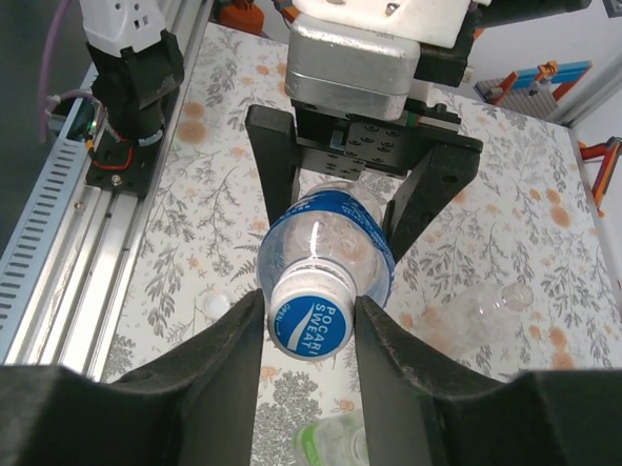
Operator: sideways move needed to align with the loose white cap at <215, 305>?
A: right 11.2 cm
B: left 11.2 cm
Robot: B
Operator: which way to nudge the arm for the green-tinted bottle at <338, 458>, left or right
A: right
B: left
Robot: A
